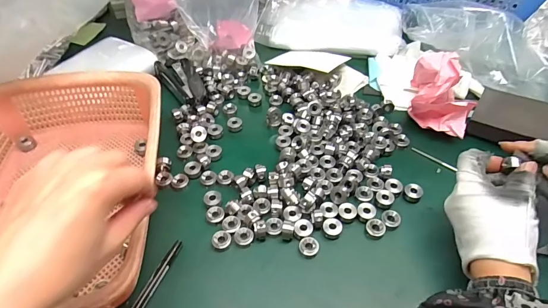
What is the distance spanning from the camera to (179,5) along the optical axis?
1.731 ft

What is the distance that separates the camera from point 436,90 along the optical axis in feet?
1.441

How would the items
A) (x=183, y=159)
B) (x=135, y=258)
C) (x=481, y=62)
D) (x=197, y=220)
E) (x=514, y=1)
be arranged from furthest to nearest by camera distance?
(x=514, y=1), (x=481, y=62), (x=183, y=159), (x=197, y=220), (x=135, y=258)

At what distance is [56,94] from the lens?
0.440m

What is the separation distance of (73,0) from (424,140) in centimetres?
44.6

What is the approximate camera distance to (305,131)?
0.450 m

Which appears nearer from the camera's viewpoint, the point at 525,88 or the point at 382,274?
the point at 382,274

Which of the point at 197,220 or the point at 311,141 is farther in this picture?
the point at 311,141

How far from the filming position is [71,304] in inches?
9.73

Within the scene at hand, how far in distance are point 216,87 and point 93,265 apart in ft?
1.171

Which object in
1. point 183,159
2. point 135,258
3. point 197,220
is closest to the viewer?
point 135,258

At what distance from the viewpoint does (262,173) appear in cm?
40.6

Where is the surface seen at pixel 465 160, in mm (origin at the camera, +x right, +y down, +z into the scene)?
(174, 6, 318)

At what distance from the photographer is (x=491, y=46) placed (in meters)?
0.496

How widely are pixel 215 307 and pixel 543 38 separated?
61.0 centimetres

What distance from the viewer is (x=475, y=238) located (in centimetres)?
28.6

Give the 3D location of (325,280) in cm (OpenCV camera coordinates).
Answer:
(4.9, 12.1, 33.7)

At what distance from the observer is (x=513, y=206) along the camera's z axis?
0.933 ft

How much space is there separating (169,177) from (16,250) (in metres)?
0.236

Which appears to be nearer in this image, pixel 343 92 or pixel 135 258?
pixel 135 258

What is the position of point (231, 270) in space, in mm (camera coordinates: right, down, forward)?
(-42, 115, 345)

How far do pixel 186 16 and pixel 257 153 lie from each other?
0.252 meters

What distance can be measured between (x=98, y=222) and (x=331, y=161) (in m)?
0.283
